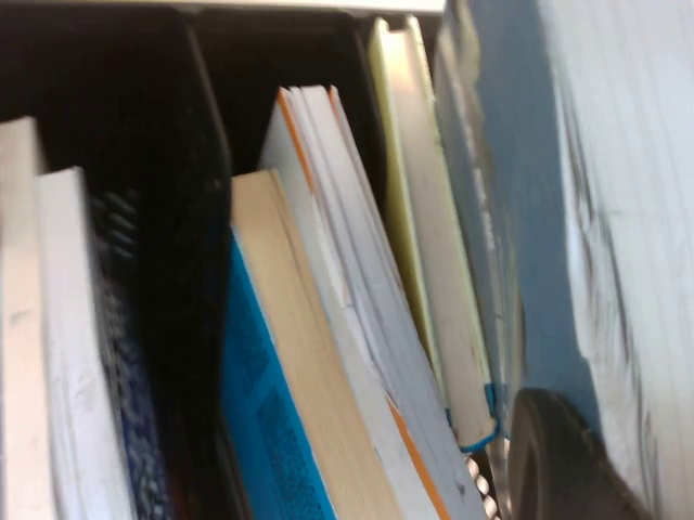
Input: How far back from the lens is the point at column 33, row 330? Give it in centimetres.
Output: 24.6 centimetres
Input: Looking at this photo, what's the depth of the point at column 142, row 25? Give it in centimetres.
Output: 30.7 centimetres
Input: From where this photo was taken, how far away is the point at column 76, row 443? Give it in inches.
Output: 9.0 inches
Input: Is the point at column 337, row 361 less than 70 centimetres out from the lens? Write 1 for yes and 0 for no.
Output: 1
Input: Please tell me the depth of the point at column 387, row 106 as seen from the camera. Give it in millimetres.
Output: 331 millimetres
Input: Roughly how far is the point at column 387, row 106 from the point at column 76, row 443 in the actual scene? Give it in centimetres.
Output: 21.0 centimetres
